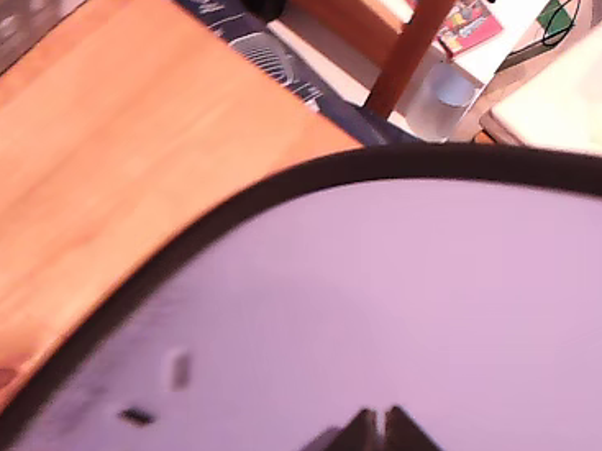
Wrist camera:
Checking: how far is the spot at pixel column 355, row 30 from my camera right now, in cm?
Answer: It's roughly 79.8 centimetres from the lens.
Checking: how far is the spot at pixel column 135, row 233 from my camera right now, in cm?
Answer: It's roughly 45.4 centimetres from the lens.
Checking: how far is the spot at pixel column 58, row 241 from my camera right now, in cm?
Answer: It's roughly 44.0 centimetres from the lens.
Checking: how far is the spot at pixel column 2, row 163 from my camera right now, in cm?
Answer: It's roughly 45.3 centimetres from the lens.
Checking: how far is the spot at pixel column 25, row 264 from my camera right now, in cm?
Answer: It's roughly 42.9 centimetres from the lens.
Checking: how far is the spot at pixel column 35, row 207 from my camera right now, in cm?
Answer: It's roughly 44.6 centimetres from the lens.
